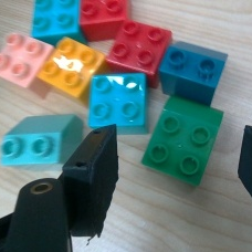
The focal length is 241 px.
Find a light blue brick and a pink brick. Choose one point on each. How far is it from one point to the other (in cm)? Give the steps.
Light blue brick: pixel (118, 102), depth ≈ 13.5 cm
Pink brick: pixel (19, 61), depth ≈ 14.6 cm
Difference in the image plane ≈ 6.8 cm
Depth difference = 14.6 - 13.5 = 1.1 cm
Distance = √(difference in the image plane² + depth difference²) = √(6.8² + 1.1²) = 6.9 cm
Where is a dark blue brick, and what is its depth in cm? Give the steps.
Position in the image: (195, 65)
Edges: (161, 64), (219, 80)
Apparent size = √((219 - 161)² + (80 - 64)²) = 60 px
Real size ≈ 3.2 cm
Depth = focal length · real size / apparent size = 241 · 3.2 / 60 = 12.9 cm
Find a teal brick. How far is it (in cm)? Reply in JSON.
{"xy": [40, 139], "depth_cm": 12.0}
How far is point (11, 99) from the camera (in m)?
0.164
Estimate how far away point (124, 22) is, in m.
0.146
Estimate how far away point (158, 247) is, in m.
0.130
